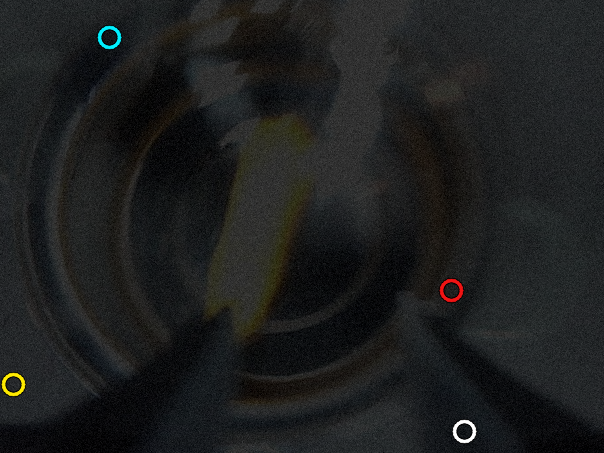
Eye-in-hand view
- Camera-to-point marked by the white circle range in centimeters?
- Its depth is about 8.1 centimetres.
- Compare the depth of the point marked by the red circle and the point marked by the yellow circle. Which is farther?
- The farther one is the point marked by the yellow circle.
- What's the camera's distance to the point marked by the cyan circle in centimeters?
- Roughly 33.2 centimetres.
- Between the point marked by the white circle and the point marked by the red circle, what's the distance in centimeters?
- 22.8 centimetres
